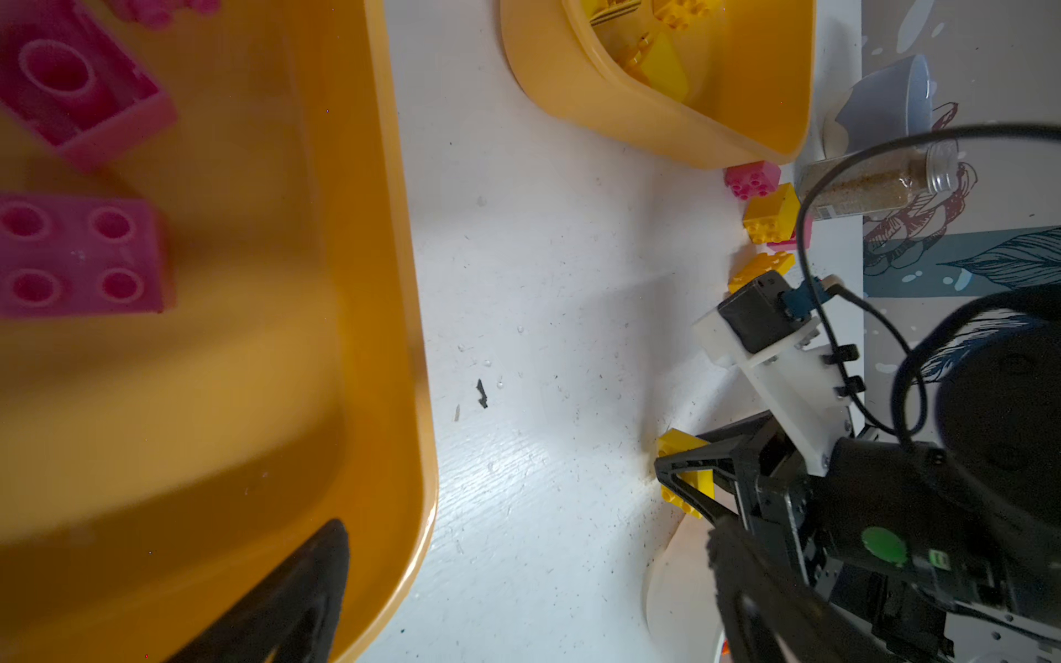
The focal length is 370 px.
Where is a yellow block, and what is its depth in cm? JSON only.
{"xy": [771, 212], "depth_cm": 33.8}
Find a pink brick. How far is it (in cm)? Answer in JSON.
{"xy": [753, 180], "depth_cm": 32.6}
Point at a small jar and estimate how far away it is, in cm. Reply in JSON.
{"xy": [882, 183], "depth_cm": 36.4}
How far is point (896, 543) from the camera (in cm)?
16.2
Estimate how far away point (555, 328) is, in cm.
23.4
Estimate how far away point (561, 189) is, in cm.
23.1
